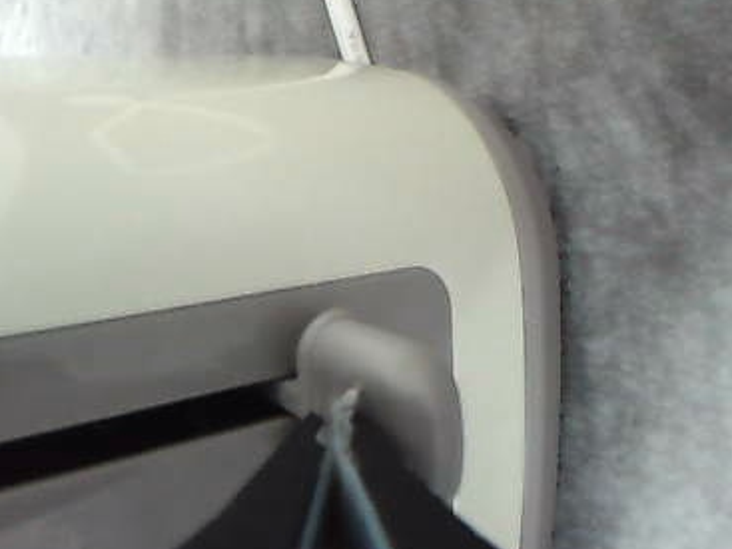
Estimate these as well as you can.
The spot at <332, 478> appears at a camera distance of 11 centimetres.
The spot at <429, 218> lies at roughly 16 centimetres from the camera.
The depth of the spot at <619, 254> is 19 centimetres.
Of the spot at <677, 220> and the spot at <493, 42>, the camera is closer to the spot at <677, 220>.
